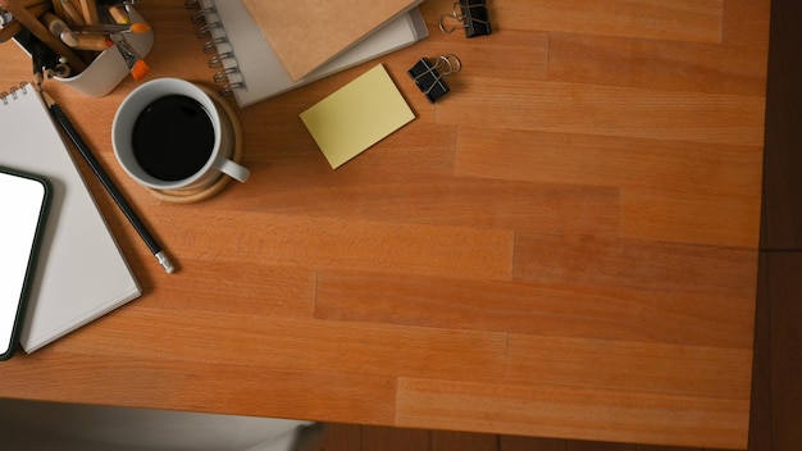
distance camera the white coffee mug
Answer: Roughly 0.794 meters from the viewpoint.
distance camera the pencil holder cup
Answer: Roughly 0.831 meters from the viewpoint.
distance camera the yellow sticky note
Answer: Roughly 0.860 meters from the viewpoint.
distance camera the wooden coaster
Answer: Roughly 0.846 meters from the viewpoint.
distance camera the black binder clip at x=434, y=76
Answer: Roughly 0.857 meters from the viewpoint.
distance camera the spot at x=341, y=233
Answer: Roughly 0.858 meters from the viewpoint.
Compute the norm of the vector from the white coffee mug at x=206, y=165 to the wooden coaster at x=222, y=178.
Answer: They're about 0.053 meters apart.
